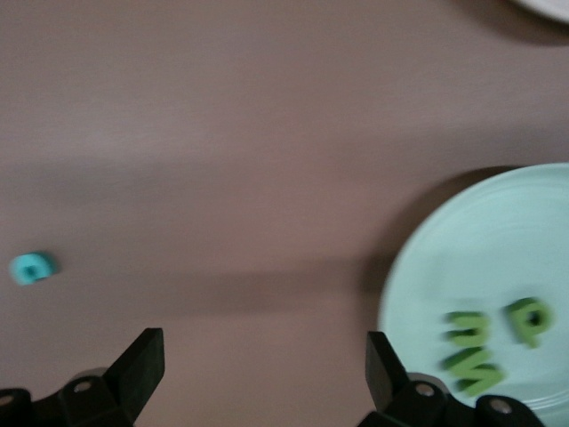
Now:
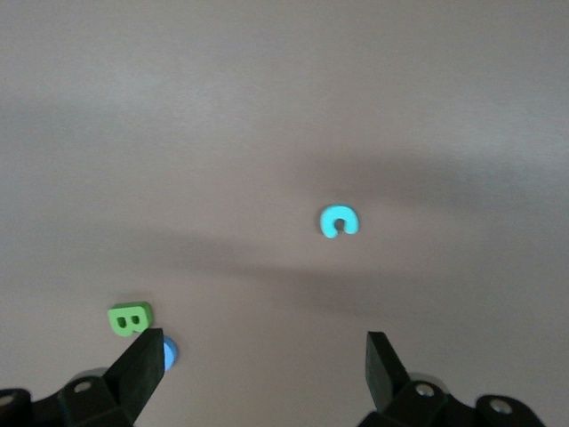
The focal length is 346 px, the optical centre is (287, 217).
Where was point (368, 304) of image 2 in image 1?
[77, 346]
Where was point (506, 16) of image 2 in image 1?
[92, 56]
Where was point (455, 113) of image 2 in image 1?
[83, 152]
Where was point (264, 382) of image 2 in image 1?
out of view
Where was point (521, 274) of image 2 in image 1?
[204, 291]
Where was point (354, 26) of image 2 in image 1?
out of view
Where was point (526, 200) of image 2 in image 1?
[179, 220]
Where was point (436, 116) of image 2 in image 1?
[67, 159]
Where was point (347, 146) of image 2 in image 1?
[0, 202]
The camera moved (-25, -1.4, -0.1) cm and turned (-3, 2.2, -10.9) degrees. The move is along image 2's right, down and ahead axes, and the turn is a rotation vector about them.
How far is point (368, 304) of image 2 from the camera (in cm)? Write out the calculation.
Same point in image 1: (77, 346)
Lens distortion: small
With the camera's turn undone = (77, 346) rotated by (3, -2.2, 10.9) degrees = (42, 285)
Parallax in x = 42 - 368 = -326 px
Pixels from centre = 42 - 287 = -245 px
Depth = (focal length * move right - pixels from centre * move ahead) / parallax = (346 * (-25) - (-245) * (-0.1)) / (-326) = (-8650 - 24.5) / (-326) = -8674.5 / (-326) = 26.6 cm
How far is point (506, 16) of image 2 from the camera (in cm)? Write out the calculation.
Same point in image 1: (92, 56)
Lens distortion: small
With the camera's turn undone = (92, 56) rotated by (3, -2.2, 10.9) degrees = (106, -8)
Parallax in x = 106 - 506 = -400 px
Pixels from centre = 106 - 287 = -181 px
Depth = (focal length * move right - pixels from centre * move ahead) / parallax = (346 * (-25) - (-181) * (-0.1)) / (-400) = (-8650 - 18.1) / (-400) = -8668.1 / (-400) = 21.7 cm
